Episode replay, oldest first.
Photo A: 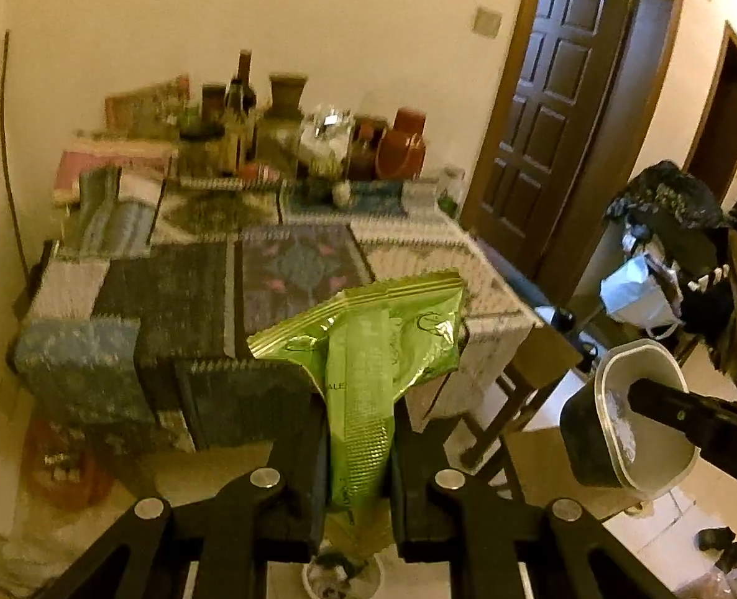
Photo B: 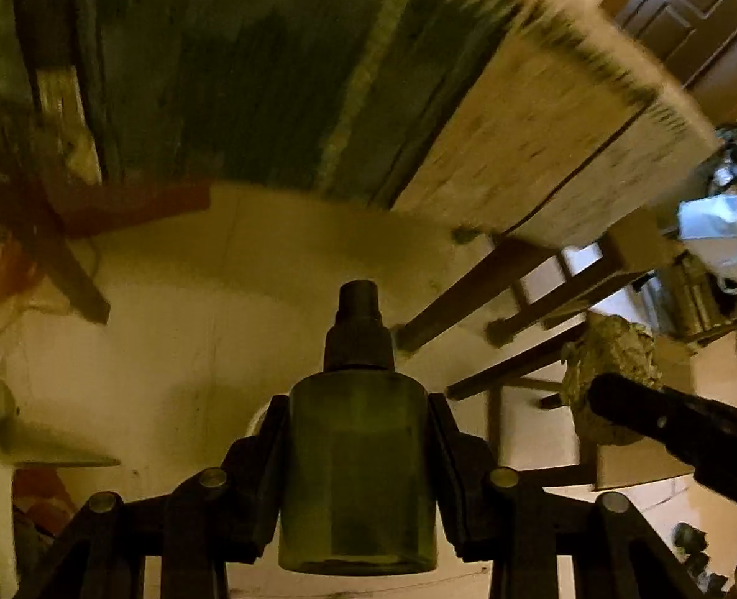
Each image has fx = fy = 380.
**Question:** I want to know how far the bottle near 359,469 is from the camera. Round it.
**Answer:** 8 centimetres

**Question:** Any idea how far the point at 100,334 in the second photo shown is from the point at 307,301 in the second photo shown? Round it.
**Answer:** 42 centimetres

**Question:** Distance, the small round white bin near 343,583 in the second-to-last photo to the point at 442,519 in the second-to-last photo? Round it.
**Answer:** 84 centimetres

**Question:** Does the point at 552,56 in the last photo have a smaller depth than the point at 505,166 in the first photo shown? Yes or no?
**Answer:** Yes

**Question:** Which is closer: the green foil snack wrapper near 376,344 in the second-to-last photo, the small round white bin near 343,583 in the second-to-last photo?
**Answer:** The green foil snack wrapper

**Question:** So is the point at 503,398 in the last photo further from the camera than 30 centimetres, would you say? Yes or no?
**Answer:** Yes

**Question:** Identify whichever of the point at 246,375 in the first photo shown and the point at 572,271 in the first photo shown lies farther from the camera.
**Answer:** The point at 572,271 in the first photo shown

